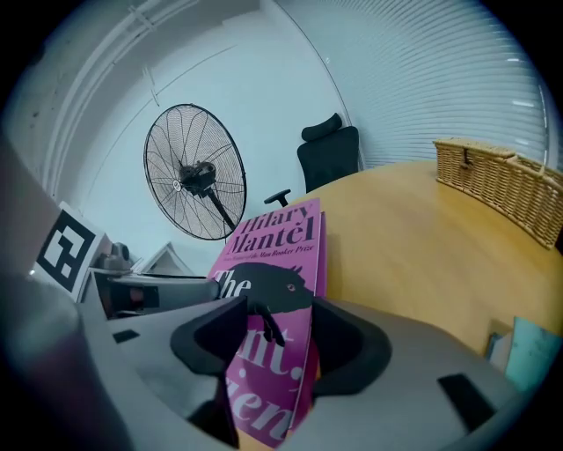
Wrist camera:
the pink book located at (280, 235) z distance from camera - 14.0cm
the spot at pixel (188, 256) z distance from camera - 136.9cm
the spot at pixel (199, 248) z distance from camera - 134.1cm
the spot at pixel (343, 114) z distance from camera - 72.8cm
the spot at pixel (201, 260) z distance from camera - 141.2cm
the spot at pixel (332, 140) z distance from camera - 81.4cm
